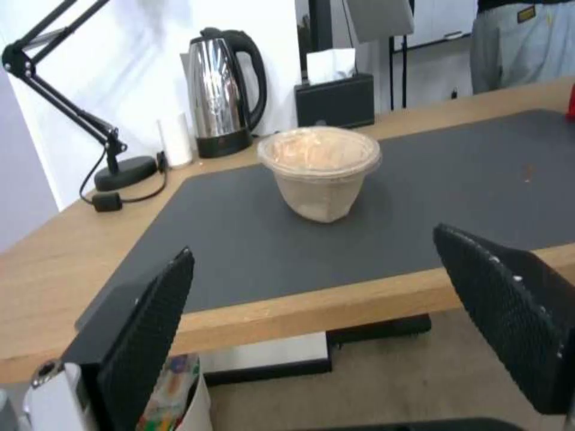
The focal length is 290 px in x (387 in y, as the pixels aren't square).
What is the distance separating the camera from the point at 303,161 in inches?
18.31

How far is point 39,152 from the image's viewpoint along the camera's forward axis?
2.978ft

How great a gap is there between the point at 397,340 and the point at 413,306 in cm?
101.4

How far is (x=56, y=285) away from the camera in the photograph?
371 mm

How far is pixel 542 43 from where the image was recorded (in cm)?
103.6

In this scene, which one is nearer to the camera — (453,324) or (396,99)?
(453,324)

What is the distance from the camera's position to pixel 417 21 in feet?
8.110

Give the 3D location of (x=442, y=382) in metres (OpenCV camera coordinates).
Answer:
(0.537, 0.425, 0.991)

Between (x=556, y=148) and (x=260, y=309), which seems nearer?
(x=260, y=309)

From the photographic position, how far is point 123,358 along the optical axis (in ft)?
0.232

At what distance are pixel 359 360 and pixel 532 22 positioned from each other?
1112 mm

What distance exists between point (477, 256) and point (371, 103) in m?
0.704

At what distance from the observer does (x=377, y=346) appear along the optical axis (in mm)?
1147

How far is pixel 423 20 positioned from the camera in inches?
97.04

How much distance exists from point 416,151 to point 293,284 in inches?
14.30

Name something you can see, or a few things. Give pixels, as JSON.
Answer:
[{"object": "beige lidded round bowl", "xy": [320, 169]}]

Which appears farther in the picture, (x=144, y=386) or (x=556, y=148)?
(x=556, y=148)

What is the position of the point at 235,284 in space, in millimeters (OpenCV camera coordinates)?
(-53, 52, 302)
